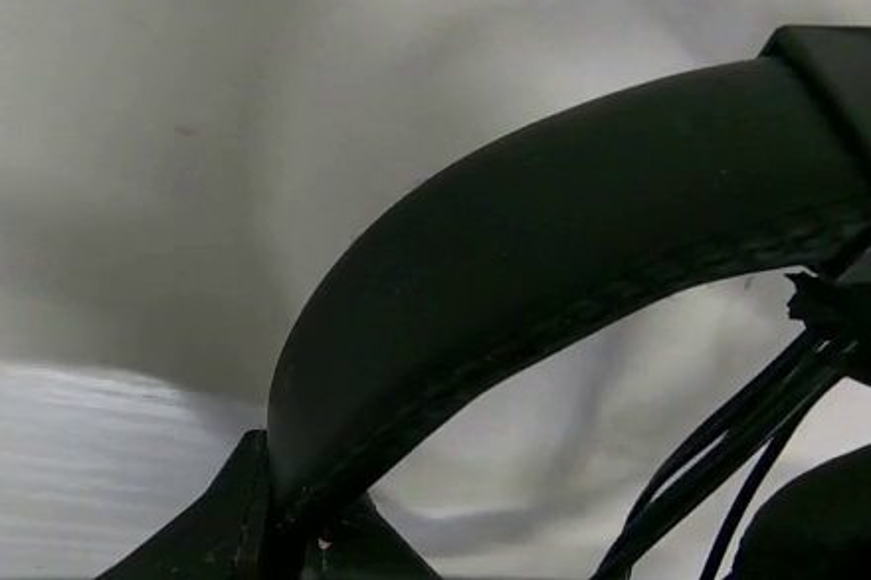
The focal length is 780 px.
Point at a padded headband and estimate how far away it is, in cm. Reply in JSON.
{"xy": [677, 183], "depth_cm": 7.1}
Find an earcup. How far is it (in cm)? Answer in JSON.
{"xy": [862, 529], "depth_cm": 16.4}
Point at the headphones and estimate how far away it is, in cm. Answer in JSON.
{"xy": [814, 157], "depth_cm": 6.9}
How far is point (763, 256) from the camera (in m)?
0.068
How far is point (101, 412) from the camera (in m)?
0.144
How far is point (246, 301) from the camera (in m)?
0.143
